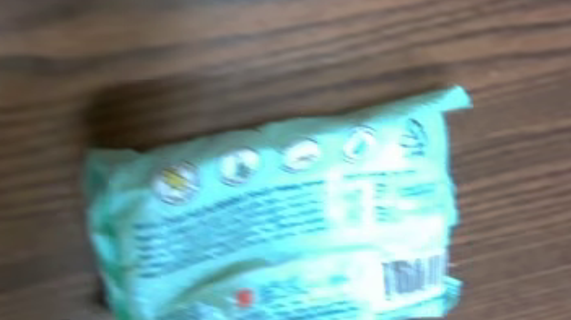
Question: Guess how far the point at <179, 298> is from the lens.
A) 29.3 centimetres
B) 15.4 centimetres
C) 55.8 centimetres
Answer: B

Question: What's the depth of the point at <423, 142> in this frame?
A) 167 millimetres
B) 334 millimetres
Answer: A

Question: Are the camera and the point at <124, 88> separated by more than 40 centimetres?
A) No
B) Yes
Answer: A

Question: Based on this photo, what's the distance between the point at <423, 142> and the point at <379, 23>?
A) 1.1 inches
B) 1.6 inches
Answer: B

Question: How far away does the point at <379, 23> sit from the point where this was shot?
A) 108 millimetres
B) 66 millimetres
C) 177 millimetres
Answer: C

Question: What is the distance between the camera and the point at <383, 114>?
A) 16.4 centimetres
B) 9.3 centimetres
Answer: A

